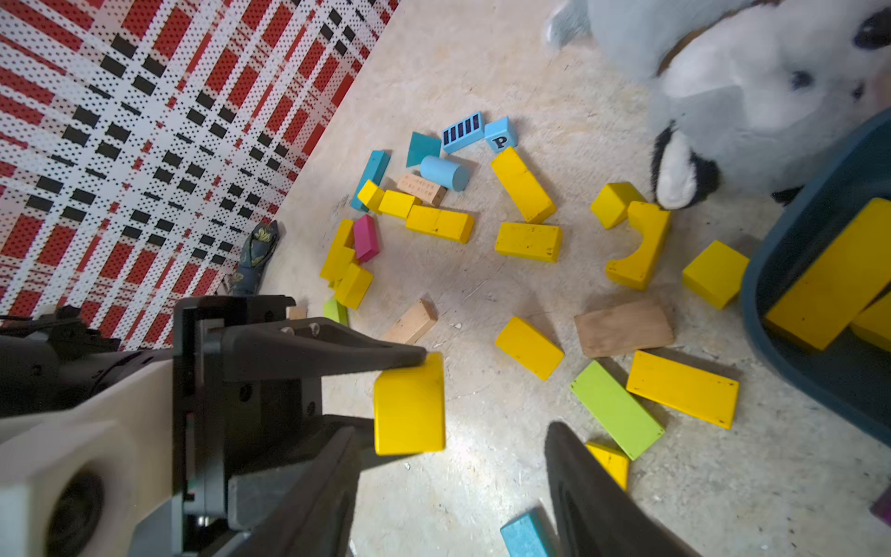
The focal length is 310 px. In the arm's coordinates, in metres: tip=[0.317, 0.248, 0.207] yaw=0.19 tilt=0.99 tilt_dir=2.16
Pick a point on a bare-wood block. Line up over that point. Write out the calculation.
Bare-wood block: pixel (421, 189)
Where the gripper would land: (574, 436)
Error right in the picture ≈ -0.146 m
Error up in the picture ≈ 0.266 m
Picture right, in the arm's axes = (cos(yaw), sin(yaw)) = (cos(0.19), sin(0.19)) = (0.982, 0.189)
Picture up, in the arm's axes = (-sin(yaw), cos(yaw)) = (-0.189, 0.982)
Move = error right · picture right + error up · picture up = -0.146 · (0.982, 0.189) + 0.266 · (-0.189, 0.982) = (-0.194, 0.234) m
Target = tip + move = (0.317, 0.248) + (-0.194, 0.234) = (0.123, 0.482) m
Distance to move = √((-0.194)² + 0.234²) = 0.304 m
Lined up before the move (within 0.02 m)? 0.304 ≥ 0.02, so no
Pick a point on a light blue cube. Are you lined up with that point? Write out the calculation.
Light blue cube: pixel (500, 137)
Where the gripper would land: (574, 436)
Error right in the picture ≈ -0.031 m
Error up in the picture ≈ 0.281 m
Picture right, in the arm's axes = (cos(yaw), sin(yaw)) = (cos(0.19), sin(0.19)) = (0.982, 0.189)
Picture up, in the arm's axes = (-sin(yaw), cos(yaw)) = (-0.189, 0.982)
Move = error right · picture right + error up · picture up = -0.031 · (0.982, 0.189) + 0.281 · (-0.189, 0.982) = (-0.084, 0.270) m
Target = tip + move = (0.317, 0.248) + (-0.084, 0.270) = (0.233, 0.518) m
Distance to move = √((-0.084)² + 0.270²) = 0.283 m
Lined up (within 0.02 m)? 0.283 ≥ 0.02, so no
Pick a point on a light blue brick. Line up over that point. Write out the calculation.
Light blue brick: pixel (461, 128)
Where the gripper would land: (574, 436)
Error right in the picture ≈ -0.083 m
Error up in the picture ≈ 0.328 m
Picture right, in the arm's axes = (cos(yaw), sin(yaw)) = (cos(0.19), sin(0.19)) = (0.982, 0.189)
Picture up, in the arm's axes = (-sin(yaw), cos(yaw)) = (-0.189, 0.982)
Move = error right · picture right + error up · picture up = -0.083 · (0.982, 0.189) + 0.328 · (-0.189, 0.982) = (-0.143, 0.306) m
Target = tip + move = (0.317, 0.248) + (-0.143, 0.306) = (0.174, 0.554) m
Distance to move = √((-0.143)² + 0.306²) = 0.338 m
Lined up before the move (within 0.02 m)? 0.338 ≥ 0.02, so no
